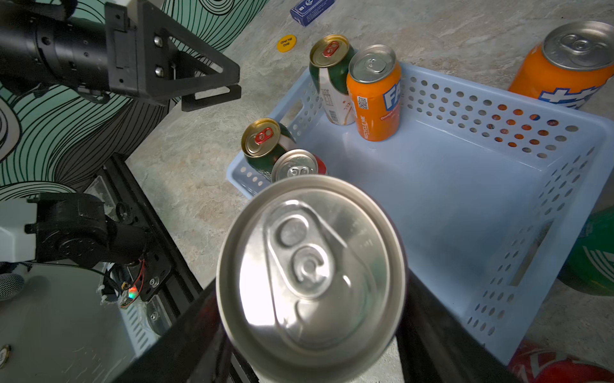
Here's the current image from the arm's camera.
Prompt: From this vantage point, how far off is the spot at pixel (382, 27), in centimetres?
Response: The camera is 47.0 cm from the spot at pixel (382, 27).

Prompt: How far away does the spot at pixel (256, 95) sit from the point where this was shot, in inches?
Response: Depth: 20.3 in.

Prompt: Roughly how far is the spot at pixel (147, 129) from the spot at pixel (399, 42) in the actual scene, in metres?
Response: 0.667 m or so.

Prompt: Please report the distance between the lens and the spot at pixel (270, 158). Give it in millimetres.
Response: Looks like 267 mm.

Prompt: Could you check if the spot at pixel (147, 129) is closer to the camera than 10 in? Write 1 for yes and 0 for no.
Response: 0

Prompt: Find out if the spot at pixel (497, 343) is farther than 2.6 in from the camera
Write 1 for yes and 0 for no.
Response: 1

